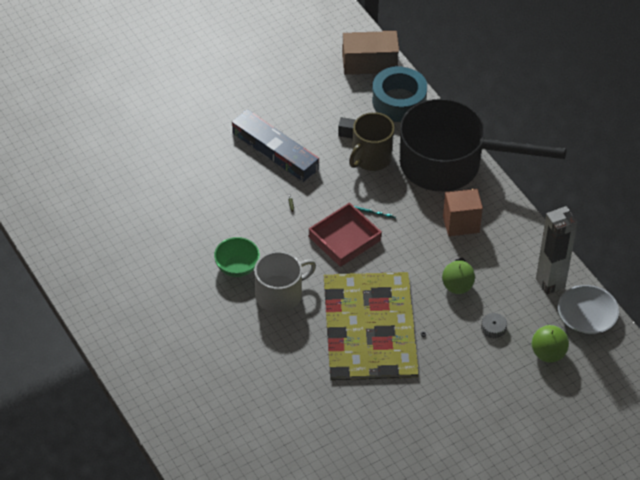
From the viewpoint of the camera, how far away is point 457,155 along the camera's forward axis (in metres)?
3.925

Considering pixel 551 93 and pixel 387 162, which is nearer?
pixel 387 162

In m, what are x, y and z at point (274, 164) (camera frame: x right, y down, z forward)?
(-0.093, -0.154, 3.908)

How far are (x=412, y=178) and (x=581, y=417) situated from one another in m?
0.637

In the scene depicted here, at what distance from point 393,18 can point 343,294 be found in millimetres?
1956

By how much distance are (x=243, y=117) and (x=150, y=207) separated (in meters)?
0.280

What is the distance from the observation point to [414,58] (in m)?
5.392

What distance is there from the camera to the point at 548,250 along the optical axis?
362.4 cm

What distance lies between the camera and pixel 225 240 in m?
3.733

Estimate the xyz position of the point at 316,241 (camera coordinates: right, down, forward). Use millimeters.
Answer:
(-7, 3, 3771)

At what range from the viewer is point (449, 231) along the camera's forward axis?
3.782 metres

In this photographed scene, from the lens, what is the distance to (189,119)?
3.983 metres

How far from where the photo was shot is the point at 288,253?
12.026 ft

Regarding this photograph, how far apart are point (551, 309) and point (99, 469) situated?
4.412 feet

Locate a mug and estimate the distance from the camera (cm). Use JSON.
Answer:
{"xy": [280, 281], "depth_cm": 371.4}

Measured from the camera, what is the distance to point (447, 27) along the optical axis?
5471 millimetres

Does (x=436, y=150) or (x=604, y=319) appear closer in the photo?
(x=604, y=319)

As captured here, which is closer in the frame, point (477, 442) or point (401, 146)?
point (477, 442)
